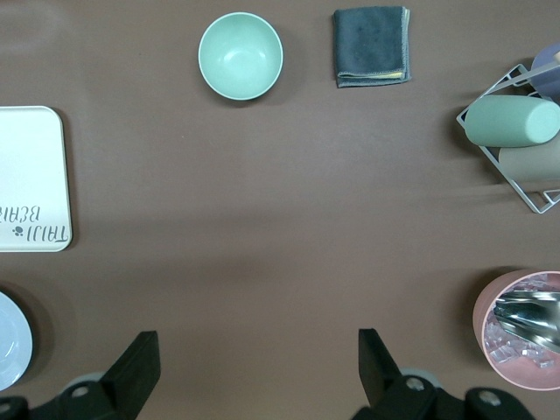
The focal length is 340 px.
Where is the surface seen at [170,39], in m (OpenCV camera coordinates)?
(-0.196, -0.301, 0.589)

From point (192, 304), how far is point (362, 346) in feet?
1.827

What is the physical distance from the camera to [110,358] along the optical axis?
26.15 inches

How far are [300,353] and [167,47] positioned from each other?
60.9cm

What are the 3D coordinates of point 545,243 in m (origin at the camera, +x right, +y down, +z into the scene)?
(0.474, 0.058, 0.604)

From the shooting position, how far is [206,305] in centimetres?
64.3

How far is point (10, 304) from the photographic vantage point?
626 millimetres

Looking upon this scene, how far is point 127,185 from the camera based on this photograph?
62.2 cm

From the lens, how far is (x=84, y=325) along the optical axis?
65.8cm

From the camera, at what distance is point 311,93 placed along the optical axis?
0.590 metres

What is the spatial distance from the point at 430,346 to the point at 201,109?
1.991 feet

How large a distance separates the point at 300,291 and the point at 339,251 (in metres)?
0.105

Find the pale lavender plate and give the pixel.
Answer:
(10, 341)

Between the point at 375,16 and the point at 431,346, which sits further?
the point at 431,346

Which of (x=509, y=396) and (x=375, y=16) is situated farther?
(x=375, y=16)

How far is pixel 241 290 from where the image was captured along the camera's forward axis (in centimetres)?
63.7

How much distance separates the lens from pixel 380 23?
559 mm

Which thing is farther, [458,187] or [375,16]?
[458,187]
